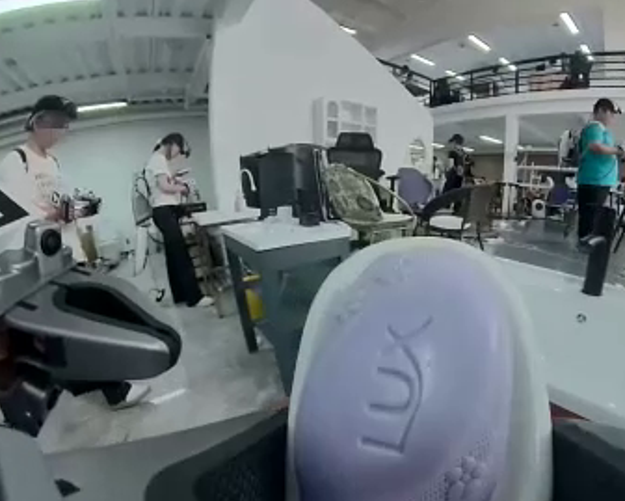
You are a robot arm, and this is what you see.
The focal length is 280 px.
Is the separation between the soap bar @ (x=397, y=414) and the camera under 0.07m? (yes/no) yes
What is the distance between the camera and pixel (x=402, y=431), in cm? 5.3cm
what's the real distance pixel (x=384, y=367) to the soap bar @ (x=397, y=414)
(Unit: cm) 1.2cm
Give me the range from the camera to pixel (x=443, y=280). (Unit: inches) 2.7in
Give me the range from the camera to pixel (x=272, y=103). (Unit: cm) 343.2cm
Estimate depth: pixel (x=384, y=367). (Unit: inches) 2.5in
